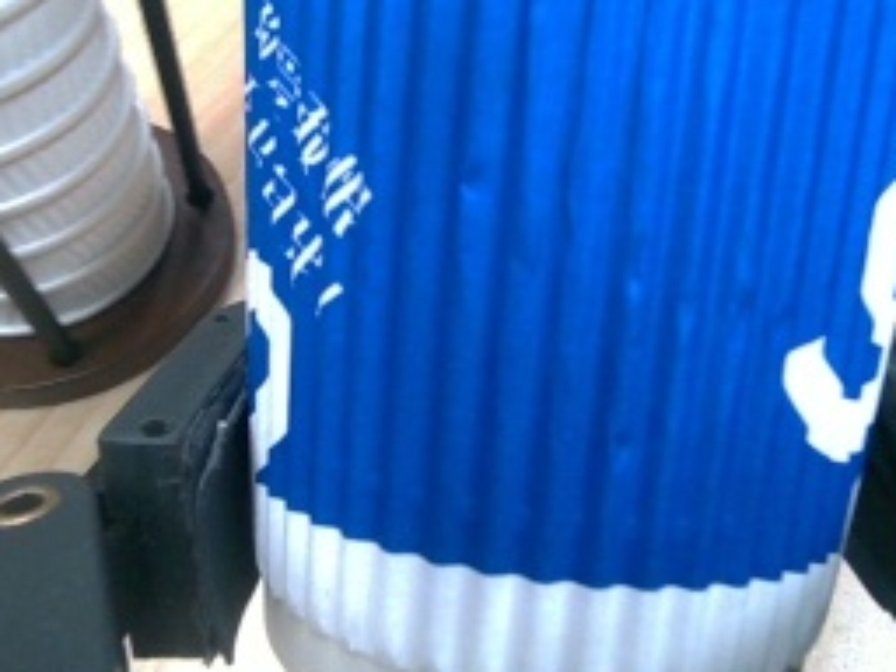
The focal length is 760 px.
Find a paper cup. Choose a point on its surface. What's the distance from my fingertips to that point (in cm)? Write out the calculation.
Where the fingertips would meet: pixel (520, 351), depth ≈ 11.4 cm
Paper cup: pixel (596, 82), depth ≈ 4.8 cm
Forward = object depth - fingertip depth = 4.8 - 11.4 = -6.6 cm
Right of the fingertips ≈ -0.1 cm
Down from the fingertips ≈ -2.1 cm
Straight-line distance = sqrt(forward^2 + right^2 + down^2) = sqrt((-6.6)^2 + (-0.1)^2 + (-2.1)^2) = 6.9 cm
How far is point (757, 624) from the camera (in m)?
0.06
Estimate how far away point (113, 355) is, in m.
0.21
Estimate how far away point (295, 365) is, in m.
0.06
